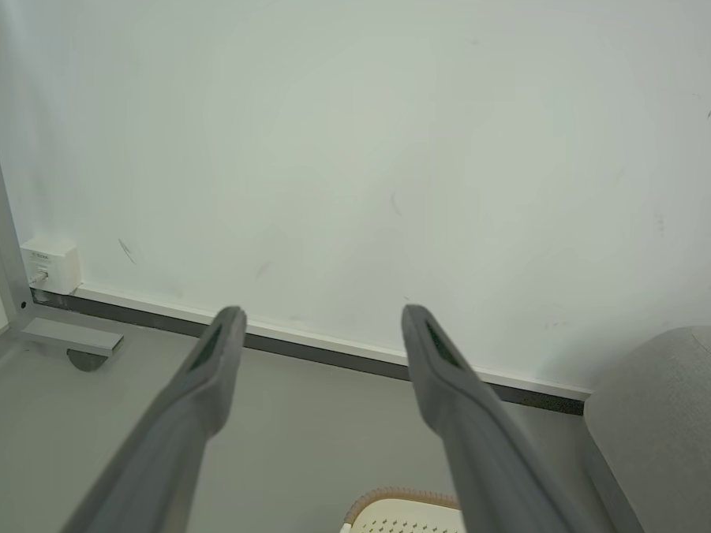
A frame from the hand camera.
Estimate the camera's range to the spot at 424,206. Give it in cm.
65 centimetres

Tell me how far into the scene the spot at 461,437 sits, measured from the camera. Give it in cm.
7 centimetres

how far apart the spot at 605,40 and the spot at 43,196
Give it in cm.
92 centimetres

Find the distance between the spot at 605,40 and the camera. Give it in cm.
55 centimetres

